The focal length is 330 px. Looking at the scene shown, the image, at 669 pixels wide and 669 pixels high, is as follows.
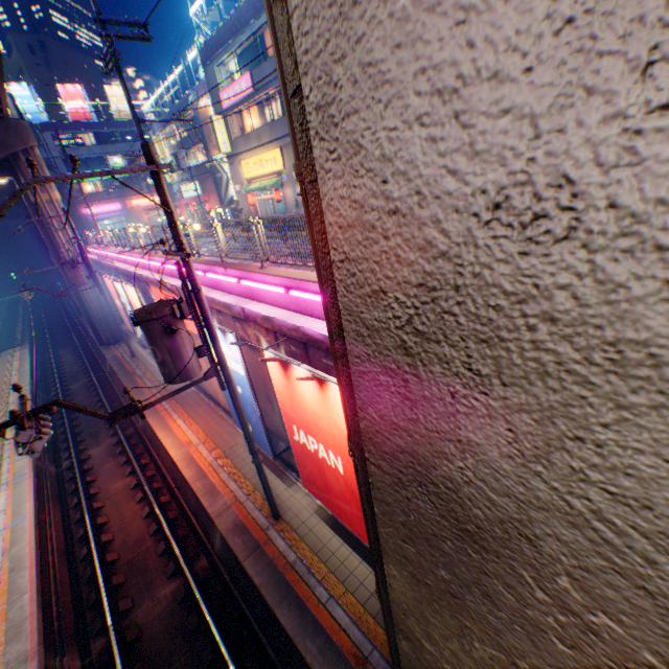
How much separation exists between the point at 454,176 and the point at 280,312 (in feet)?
23.5

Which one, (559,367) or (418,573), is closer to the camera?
(559,367)

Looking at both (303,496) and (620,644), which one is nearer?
(620,644)

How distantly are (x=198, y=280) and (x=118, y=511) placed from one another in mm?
11332

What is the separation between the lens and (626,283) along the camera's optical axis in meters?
0.68

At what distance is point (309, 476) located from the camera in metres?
8.62

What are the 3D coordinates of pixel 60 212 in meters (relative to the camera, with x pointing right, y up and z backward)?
(-18.61, 8.26, -22.69)

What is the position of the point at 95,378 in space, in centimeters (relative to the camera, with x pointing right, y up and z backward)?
(-1674, -311, -2344)

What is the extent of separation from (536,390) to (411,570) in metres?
1.55

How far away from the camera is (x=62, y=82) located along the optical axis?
78.8 m

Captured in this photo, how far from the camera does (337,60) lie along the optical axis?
966mm

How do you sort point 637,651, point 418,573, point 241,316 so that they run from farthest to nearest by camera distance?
point 241,316 > point 418,573 > point 637,651

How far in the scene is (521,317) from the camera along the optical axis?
867 mm

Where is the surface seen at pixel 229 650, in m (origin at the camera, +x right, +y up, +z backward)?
(-2.58, -7.78, -8.23)

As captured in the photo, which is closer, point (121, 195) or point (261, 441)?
point (261, 441)

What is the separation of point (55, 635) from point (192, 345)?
896 cm

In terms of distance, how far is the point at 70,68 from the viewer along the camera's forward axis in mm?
79188

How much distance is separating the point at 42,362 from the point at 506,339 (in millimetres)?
38355

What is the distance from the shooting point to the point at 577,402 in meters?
0.85

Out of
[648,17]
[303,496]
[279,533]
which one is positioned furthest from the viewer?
[303,496]

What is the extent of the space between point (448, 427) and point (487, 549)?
1.85ft

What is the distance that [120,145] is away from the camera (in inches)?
1960

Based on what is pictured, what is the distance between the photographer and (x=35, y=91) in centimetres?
4425
